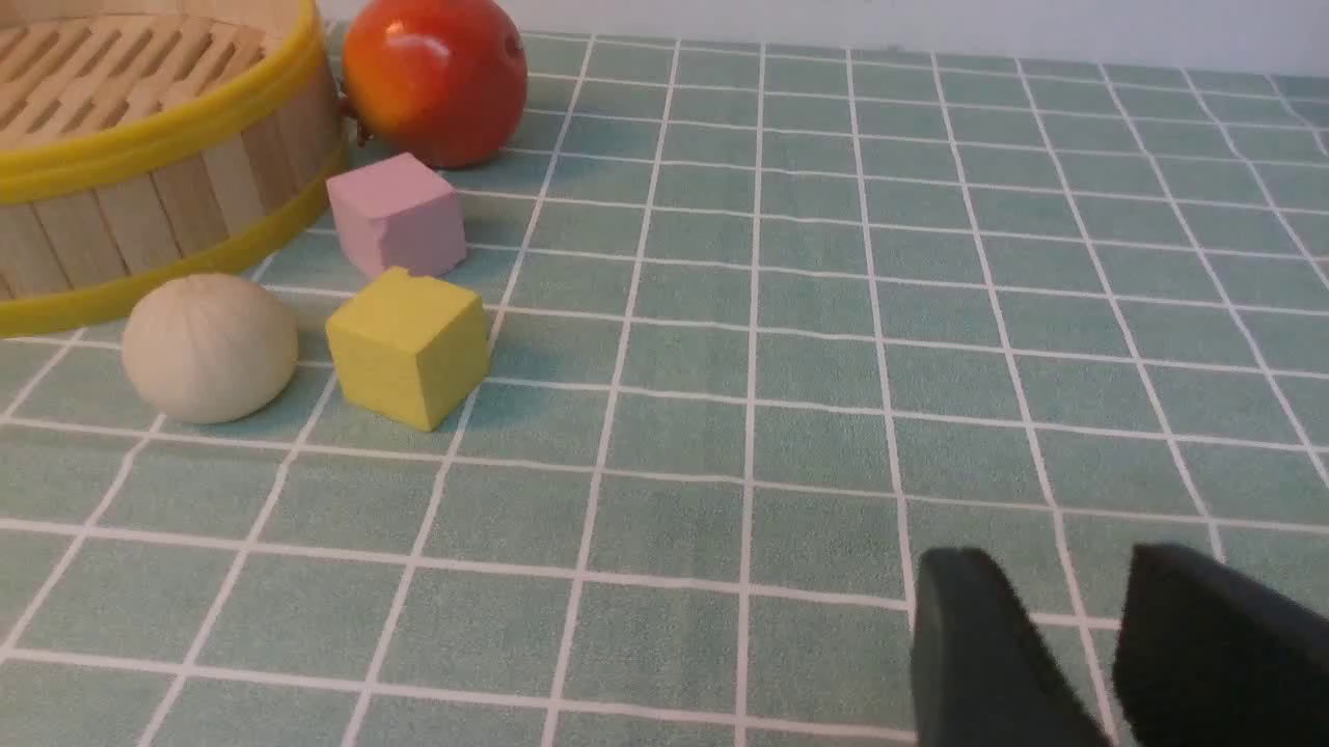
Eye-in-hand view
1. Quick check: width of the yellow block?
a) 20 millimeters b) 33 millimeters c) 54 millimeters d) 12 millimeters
c
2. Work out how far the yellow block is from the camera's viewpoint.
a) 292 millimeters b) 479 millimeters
a
